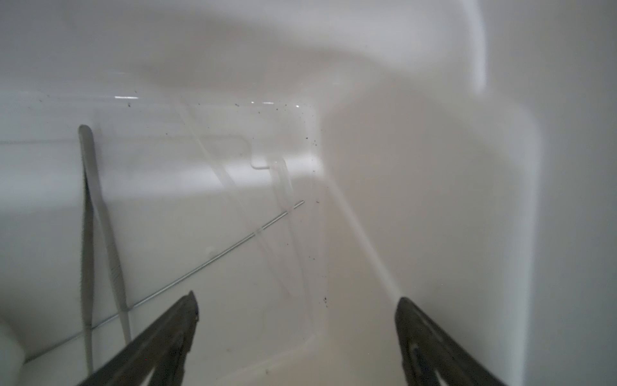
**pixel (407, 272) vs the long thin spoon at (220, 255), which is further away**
The long thin spoon at (220, 255)

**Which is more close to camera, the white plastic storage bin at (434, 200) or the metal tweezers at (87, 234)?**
The white plastic storage bin

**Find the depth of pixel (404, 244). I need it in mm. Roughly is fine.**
~101 millimeters

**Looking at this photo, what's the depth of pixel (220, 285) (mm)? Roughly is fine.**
~144 millimeters

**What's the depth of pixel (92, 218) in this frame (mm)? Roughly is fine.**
~115 millimeters

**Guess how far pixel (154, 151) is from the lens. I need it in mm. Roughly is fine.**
~123 millimeters

